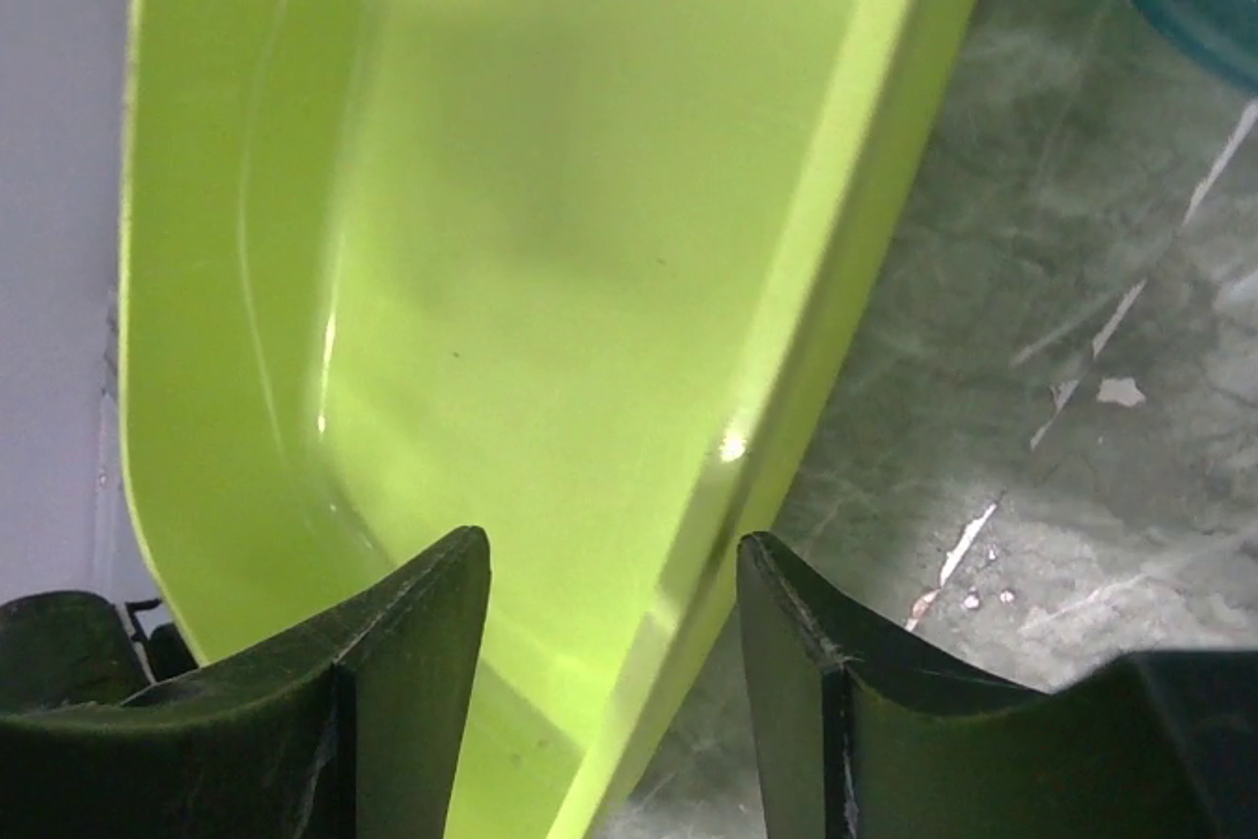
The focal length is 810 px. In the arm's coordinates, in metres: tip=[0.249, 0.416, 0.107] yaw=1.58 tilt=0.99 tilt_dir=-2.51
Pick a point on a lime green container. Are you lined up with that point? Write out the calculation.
Lime green container: pixel (505, 228)
Going straight down, the gripper lands at: (850, 482)
Gap right in the picture ≈ -0.132 m
Gap up in the picture ≈ 0.078 m
Picture right, in the arm's axes = (cos(yaw), sin(yaw)) = (cos(1.58), sin(1.58)) = (-0.009, 1.000)
Picture up, in the arm's axes = (-sin(yaw), cos(yaw)) = (-1.000, -0.009)
Move = gap right × picture right + gap up × picture up = -0.132 × (-0.009, 1.000) + 0.078 × (-1.000, -0.009) = (-0.077, -0.133) m
Goal = tip + move = (0.249, 0.416) + (-0.077, -0.133) = (0.172, 0.283) m
Length of the move = √((-0.077)² + (-0.133)²) = 0.154 m
Lined up (within 0.02 m)? 0.154 ≥ 0.02, so no
